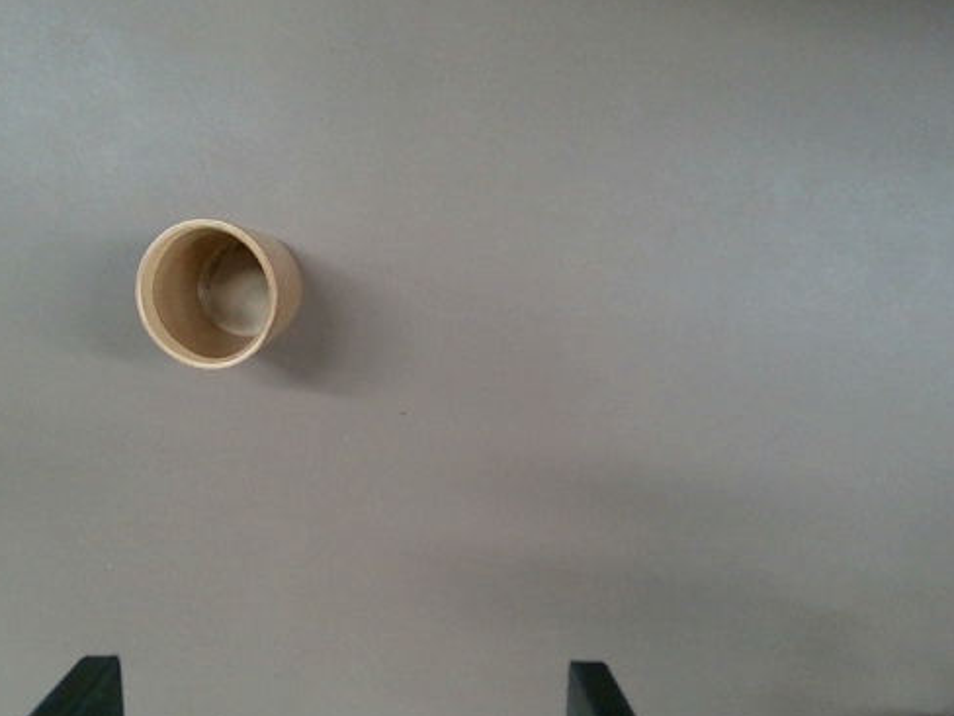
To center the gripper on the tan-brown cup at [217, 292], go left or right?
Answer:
The tan-brown cup at [217, 292]? left.
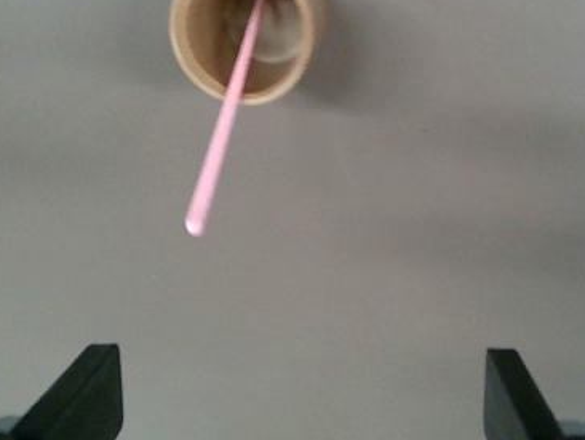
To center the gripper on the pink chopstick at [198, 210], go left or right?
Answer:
The pink chopstick at [198, 210]? left.
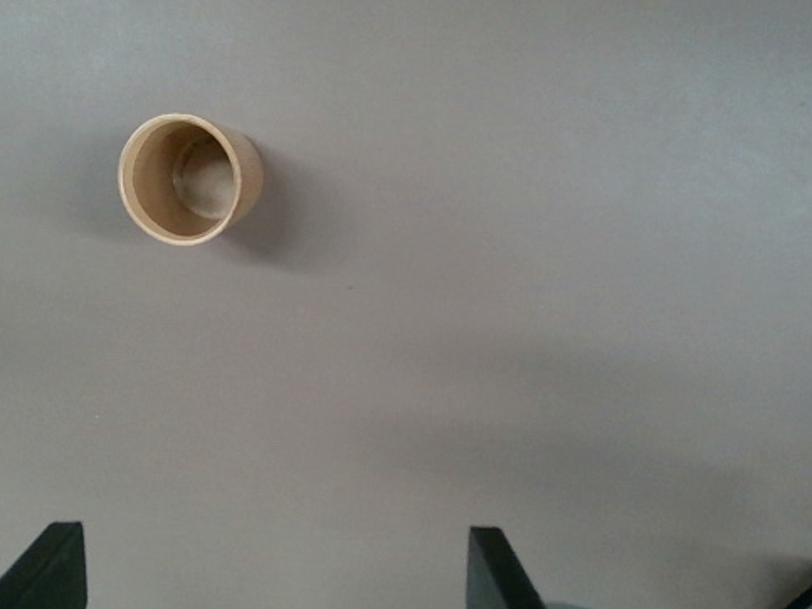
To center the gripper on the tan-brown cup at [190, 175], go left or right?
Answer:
The tan-brown cup at [190, 175]? left.
